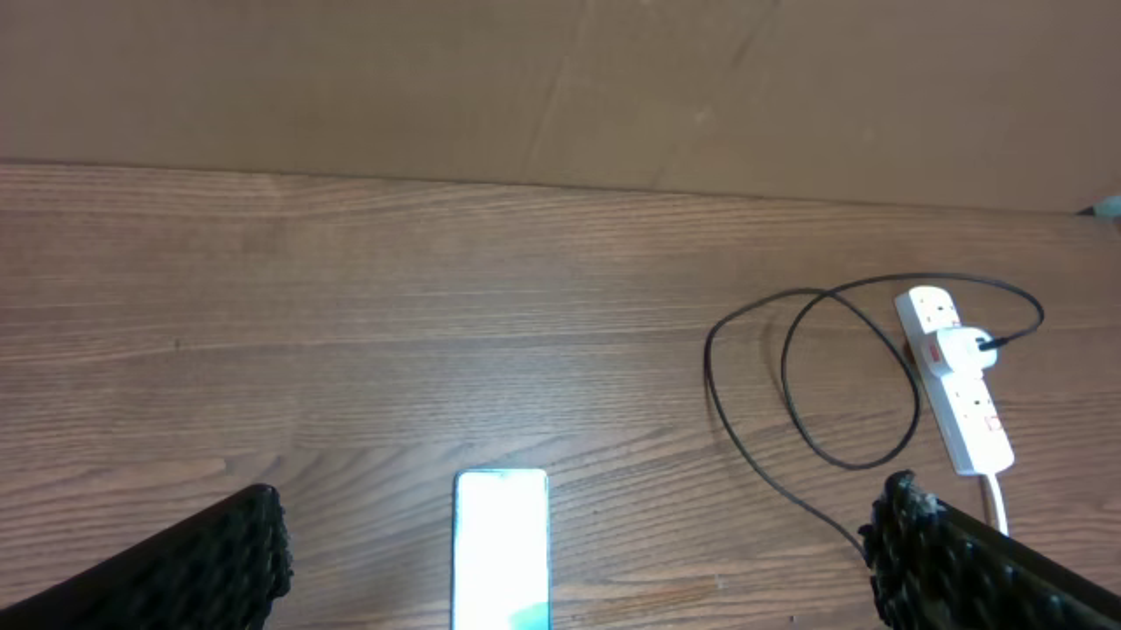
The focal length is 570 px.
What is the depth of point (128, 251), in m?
0.462
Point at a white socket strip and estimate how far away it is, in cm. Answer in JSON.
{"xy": [978, 447], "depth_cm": 58.9}
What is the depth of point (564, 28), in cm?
41.5
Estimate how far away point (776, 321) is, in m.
0.609
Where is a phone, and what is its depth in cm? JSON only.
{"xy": [500, 541], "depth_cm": 44.9}
